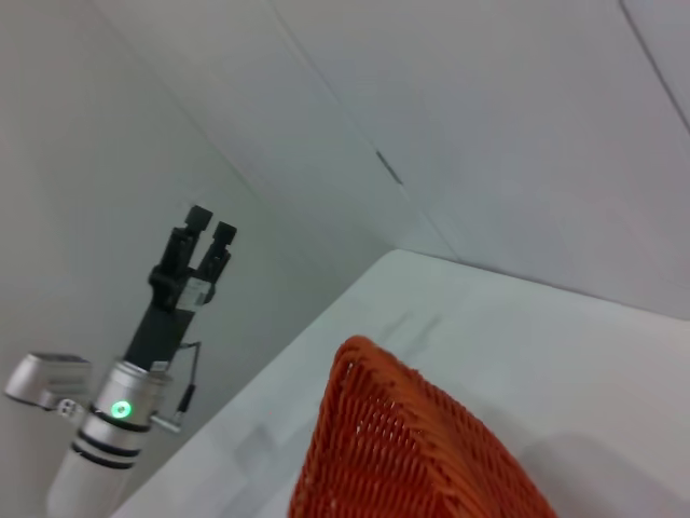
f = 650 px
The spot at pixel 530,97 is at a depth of 16.2 inches.
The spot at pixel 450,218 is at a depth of 25.8 inches.
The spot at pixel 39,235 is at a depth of 46.9 inches.
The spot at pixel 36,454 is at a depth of 50.4 inches.
